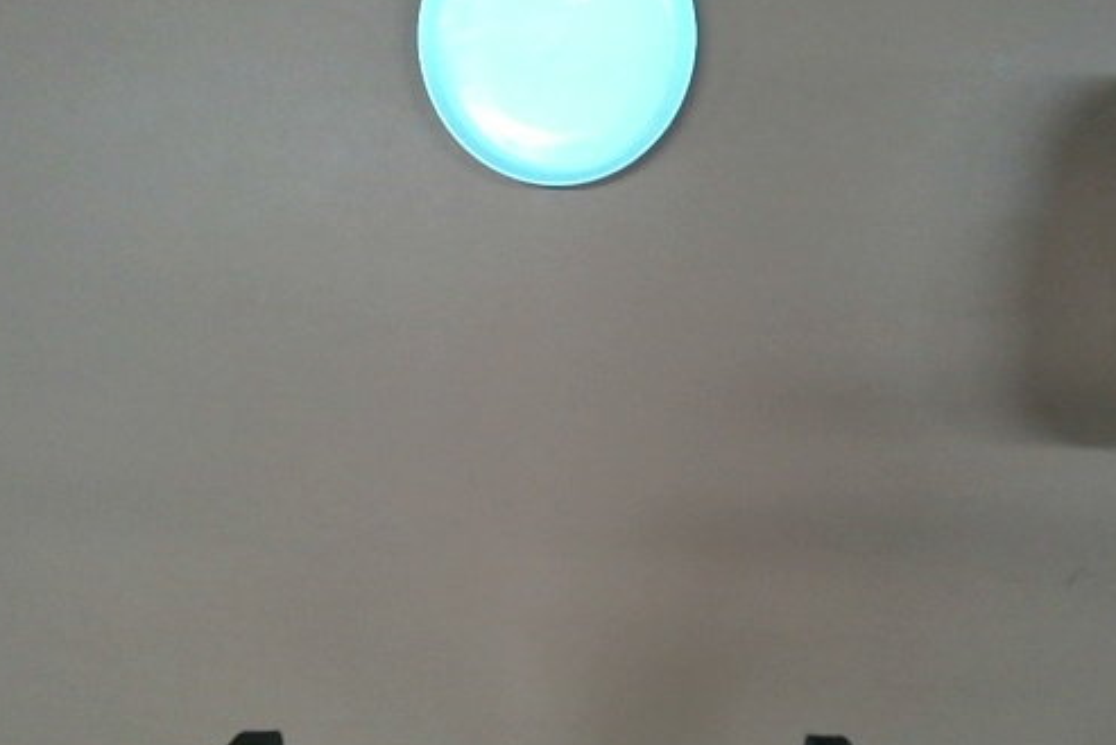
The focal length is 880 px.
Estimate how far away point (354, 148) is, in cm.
61.6
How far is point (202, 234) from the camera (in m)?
0.633
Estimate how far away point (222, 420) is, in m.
0.665
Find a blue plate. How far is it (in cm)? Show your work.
Position in the image: (558, 14)
Endpoints: (419, 43), (696, 43)
Span in the image = 696 - 419 = 277 px
Actual span ~ 18.4 cm
Depth = focal length * actual span / span in the image = 880 * 18.4 / 277 = 58.5 cm
